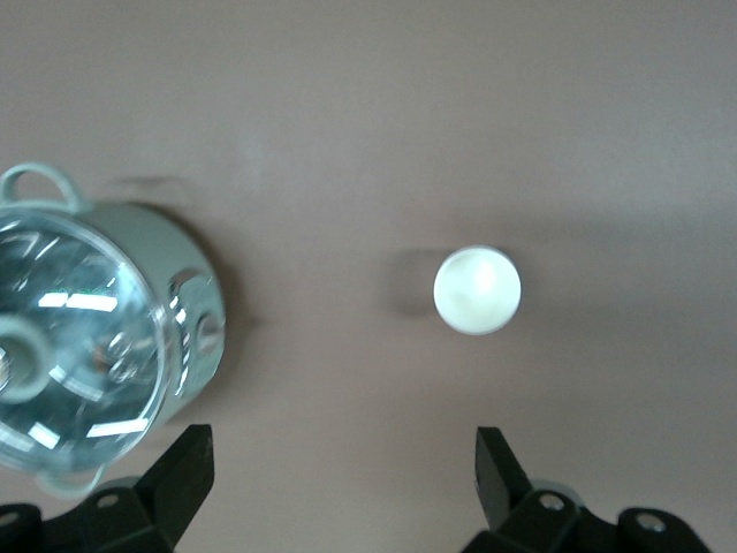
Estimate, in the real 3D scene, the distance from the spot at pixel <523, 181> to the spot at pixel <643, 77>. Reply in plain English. The Euclidean distance from the spot at pixel <523, 181> to the spot at pixel <643, 77> measures 14.9 cm.
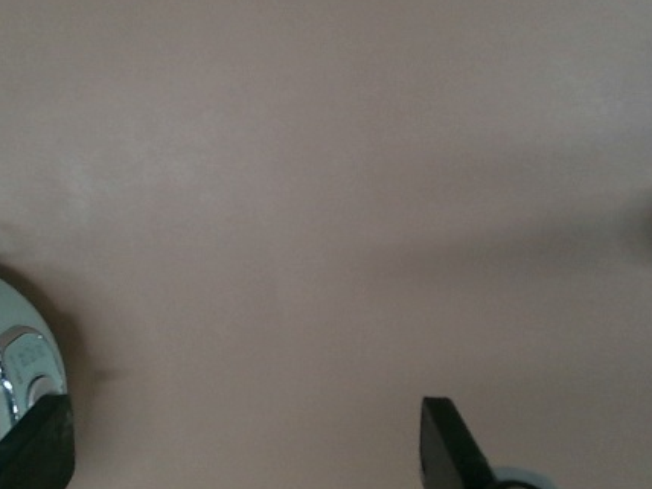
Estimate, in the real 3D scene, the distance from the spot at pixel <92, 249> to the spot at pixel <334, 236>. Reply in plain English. The Euclidean distance from the spot at pixel <92, 249> to the spot at pixel <334, 236> measures 23.3 cm.
